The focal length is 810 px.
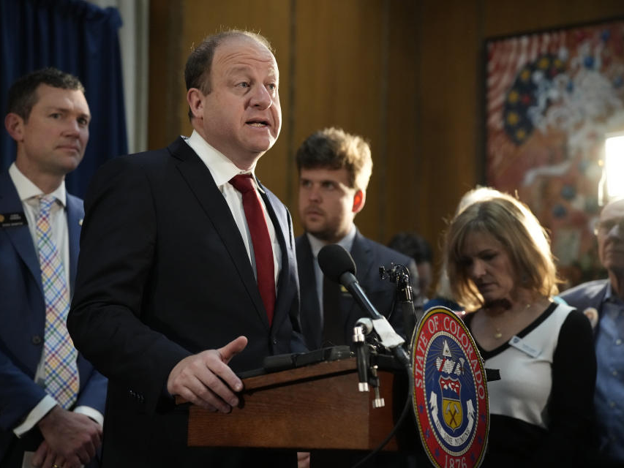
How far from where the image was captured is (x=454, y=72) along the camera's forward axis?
707cm

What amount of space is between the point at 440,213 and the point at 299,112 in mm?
1830

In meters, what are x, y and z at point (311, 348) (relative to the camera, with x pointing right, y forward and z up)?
(0.00, 2.84, -0.40)

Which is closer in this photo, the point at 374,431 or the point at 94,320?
the point at 374,431

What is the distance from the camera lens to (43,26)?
4071 mm

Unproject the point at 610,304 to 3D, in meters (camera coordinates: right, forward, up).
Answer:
(1.20, 3.25, -0.28)

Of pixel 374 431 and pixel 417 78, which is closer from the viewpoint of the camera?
pixel 374 431

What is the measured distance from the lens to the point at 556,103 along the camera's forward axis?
6.48m

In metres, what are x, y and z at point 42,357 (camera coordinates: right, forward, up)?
(-0.87, 2.59, -0.40)

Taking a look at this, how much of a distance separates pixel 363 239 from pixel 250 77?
1.44m

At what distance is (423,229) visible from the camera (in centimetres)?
706

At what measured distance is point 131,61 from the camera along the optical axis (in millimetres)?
4554

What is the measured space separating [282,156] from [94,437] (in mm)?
3352

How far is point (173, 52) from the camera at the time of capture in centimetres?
477

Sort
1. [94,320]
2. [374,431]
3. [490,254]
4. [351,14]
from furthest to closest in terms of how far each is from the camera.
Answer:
[351,14] > [490,254] > [94,320] > [374,431]

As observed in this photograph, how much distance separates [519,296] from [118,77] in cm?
273

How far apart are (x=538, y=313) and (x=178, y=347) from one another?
1.42 meters

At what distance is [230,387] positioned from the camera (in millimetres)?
1372

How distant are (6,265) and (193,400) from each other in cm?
145

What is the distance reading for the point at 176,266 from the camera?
1.66 metres

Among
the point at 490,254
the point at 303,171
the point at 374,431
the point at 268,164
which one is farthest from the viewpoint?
the point at 268,164

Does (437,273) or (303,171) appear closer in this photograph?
(303,171)

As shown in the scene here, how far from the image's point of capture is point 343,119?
20.6 feet
